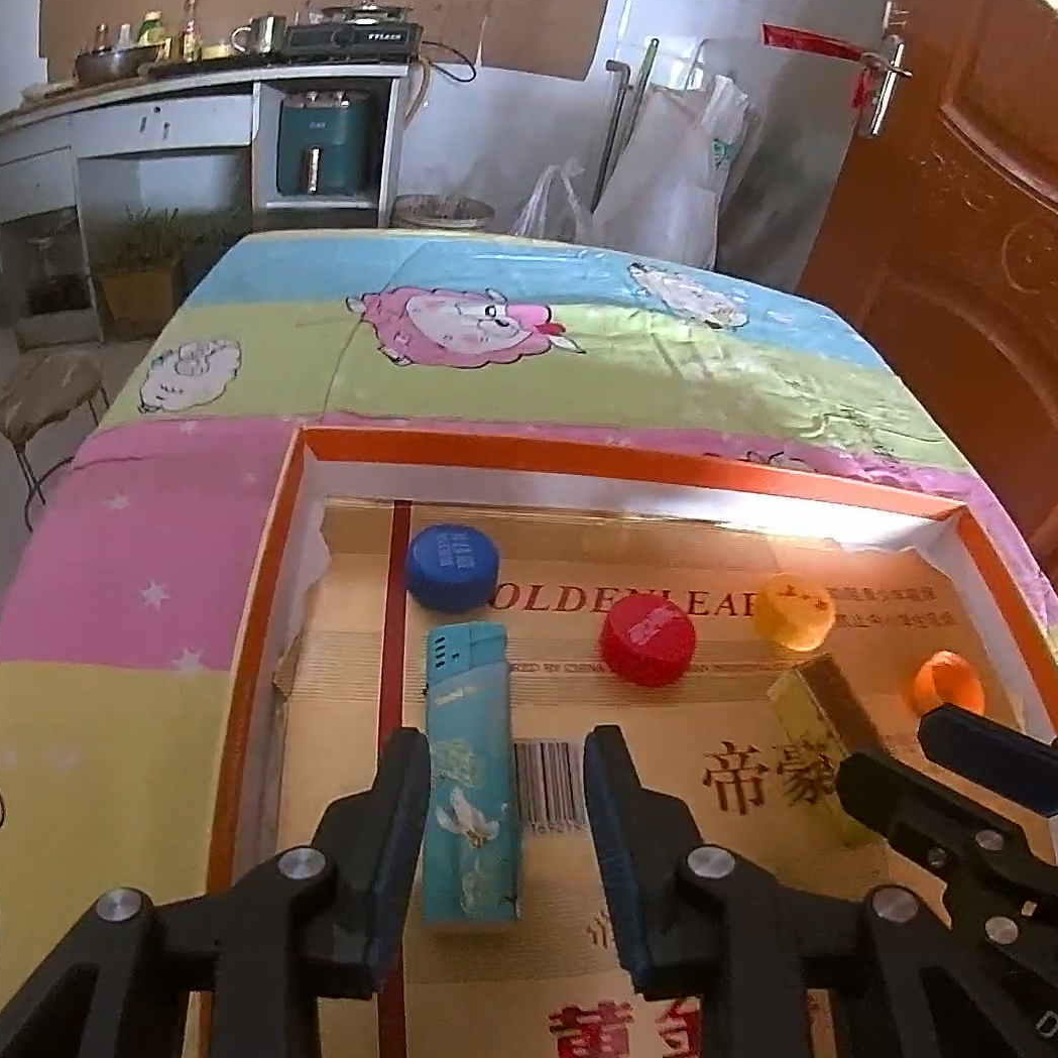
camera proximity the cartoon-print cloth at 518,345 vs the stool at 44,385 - The cartoon-print cloth.
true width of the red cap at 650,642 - 3 centimetres.
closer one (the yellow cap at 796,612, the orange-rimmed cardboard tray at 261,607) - The orange-rimmed cardboard tray.
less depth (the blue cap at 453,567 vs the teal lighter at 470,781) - The teal lighter.
